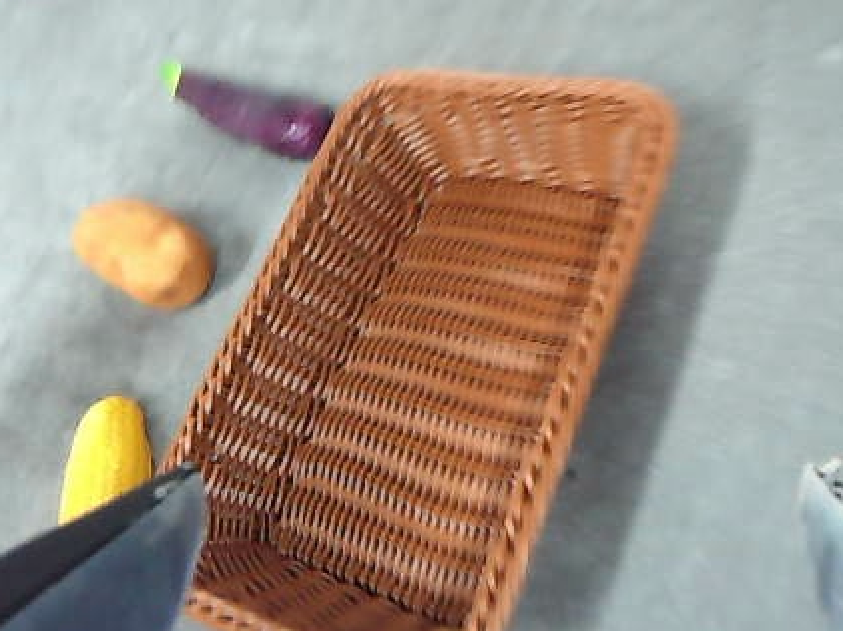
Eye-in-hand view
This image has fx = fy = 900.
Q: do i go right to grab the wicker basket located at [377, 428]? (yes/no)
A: No.
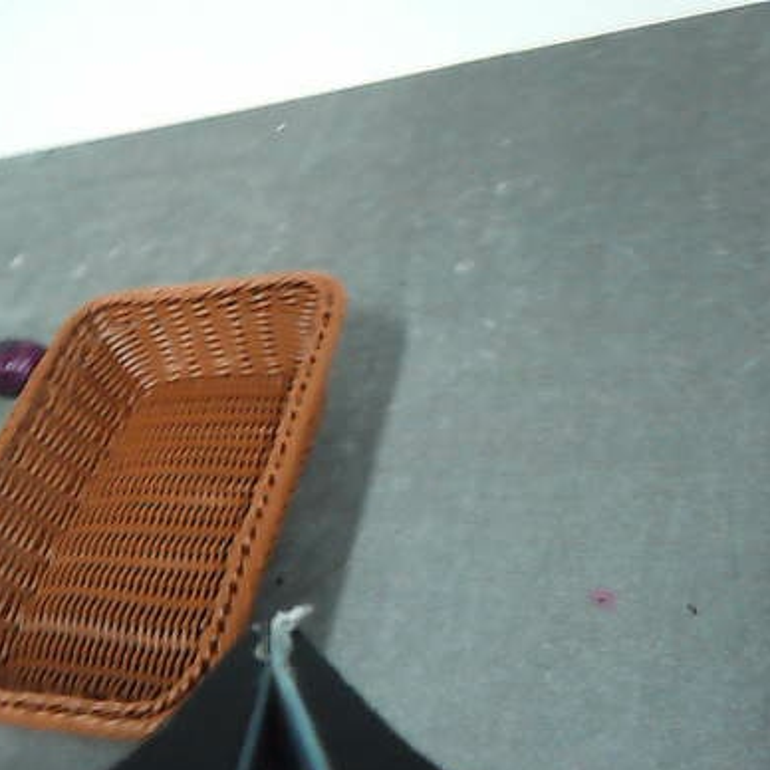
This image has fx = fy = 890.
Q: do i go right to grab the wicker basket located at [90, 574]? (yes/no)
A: No.
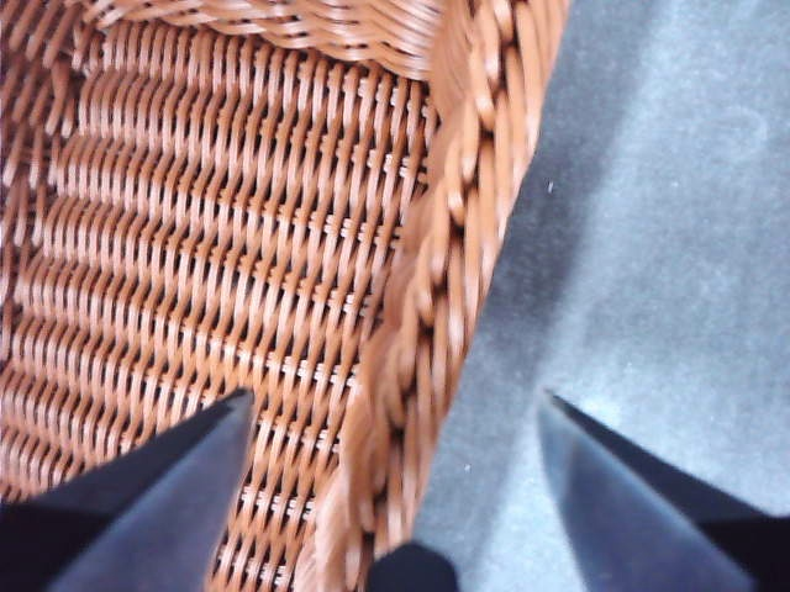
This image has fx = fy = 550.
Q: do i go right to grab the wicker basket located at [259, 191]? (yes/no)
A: No.
